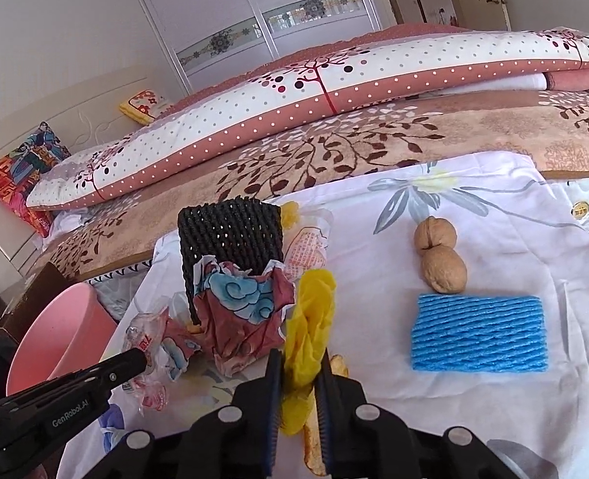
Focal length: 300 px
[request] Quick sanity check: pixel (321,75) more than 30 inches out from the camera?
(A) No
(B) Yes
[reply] A
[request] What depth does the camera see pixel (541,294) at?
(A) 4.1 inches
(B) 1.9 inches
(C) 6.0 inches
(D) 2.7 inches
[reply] C
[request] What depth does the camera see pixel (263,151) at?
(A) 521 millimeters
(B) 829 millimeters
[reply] A
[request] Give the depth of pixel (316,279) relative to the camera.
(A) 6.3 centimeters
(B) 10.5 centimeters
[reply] B
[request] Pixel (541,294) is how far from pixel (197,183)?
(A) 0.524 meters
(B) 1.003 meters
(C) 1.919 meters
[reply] A
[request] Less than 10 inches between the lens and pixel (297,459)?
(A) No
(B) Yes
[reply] B
